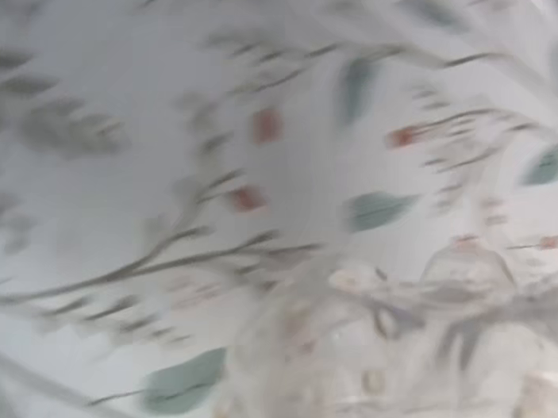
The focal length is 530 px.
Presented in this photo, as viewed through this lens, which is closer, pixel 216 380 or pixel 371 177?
pixel 216 380

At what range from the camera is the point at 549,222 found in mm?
224

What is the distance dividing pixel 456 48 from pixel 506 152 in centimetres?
4.5

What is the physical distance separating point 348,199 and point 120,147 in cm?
7.0

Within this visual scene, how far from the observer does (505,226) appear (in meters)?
0.215

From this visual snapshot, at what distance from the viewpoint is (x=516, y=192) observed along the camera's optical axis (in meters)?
0.219

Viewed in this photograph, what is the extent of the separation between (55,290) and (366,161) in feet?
0.332

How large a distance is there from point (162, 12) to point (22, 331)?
0.298 ft

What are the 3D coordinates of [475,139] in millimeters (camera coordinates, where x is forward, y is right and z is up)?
(214, 81, 28)

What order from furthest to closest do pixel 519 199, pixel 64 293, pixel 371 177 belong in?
pixel 519 199 → pixel 371 177 → pixel 64 293

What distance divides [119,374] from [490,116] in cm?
16.3

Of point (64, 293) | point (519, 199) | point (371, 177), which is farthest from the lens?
point (519, 199)

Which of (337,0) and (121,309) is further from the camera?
(337,0)

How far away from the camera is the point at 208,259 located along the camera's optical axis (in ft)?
0.577

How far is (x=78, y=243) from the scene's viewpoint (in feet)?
0.545

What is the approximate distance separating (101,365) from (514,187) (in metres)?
0.166

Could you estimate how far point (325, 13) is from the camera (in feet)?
0.645

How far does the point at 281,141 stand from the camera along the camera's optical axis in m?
0.187

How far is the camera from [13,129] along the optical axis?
165 millimetres

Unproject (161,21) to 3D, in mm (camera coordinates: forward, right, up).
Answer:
(179, -30, 49)

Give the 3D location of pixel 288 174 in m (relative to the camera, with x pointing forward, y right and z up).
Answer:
(0.187, 0.005, 0.010)

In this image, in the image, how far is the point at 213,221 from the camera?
0.177 metres
